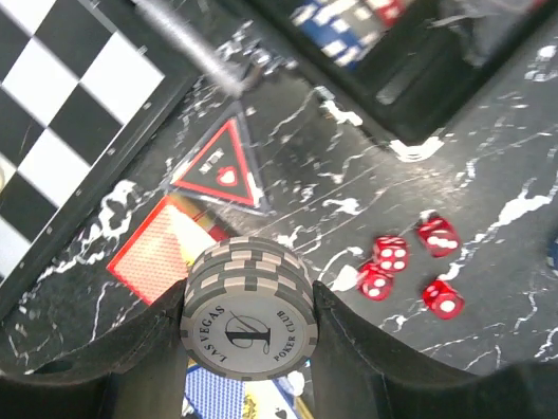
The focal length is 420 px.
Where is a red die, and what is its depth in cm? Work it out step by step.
Position in the image: (442, 298)
Opposite edges: (429, 286), (457, 313)
Size in pixels = sqrt((457 - 429)^2 + (313 - 286)^2) = 39 px
Physical size: about 2.2 cm
Depth = focal length * physical size / size in pixels = 420 * 2.2 / 39 = 23.7 cm
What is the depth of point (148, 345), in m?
0.09
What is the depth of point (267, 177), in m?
0.26
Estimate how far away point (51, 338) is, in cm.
31.8
